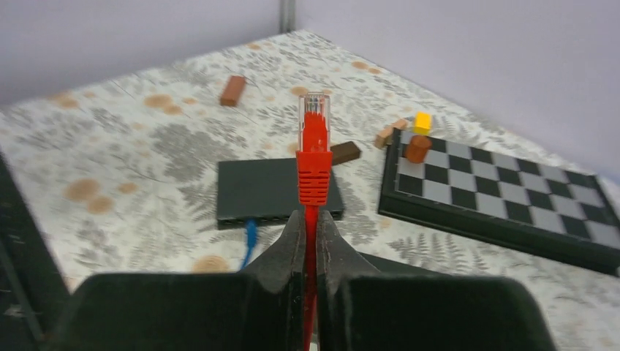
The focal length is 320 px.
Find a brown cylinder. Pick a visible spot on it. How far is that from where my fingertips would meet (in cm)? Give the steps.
Where the fingertips would meet: pixel (311, 218), depth ≈ 14.9 cm
Brown cylinder: pixel (418, 146), depth ≈ 43.9 cm
Forward = object depth - fingertip depth = 43.9 - 14.9 = 29.0 cm
Right of the fingertips ≈ 14.7 cm
Down from the fingertips ≈ -6.3 cm
Distance = sqrt(forward^2 + right^2 + down^2) = sqrt(29.0^2 + 14.7^2 + (-6.3)^2) = 33.1 cm
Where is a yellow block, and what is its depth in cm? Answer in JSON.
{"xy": [422, 118], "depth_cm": 56.1}
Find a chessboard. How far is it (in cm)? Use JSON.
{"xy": [532, 208], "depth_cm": 41.5}
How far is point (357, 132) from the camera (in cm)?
55.7
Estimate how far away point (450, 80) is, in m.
0.658
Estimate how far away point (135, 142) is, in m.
0.479
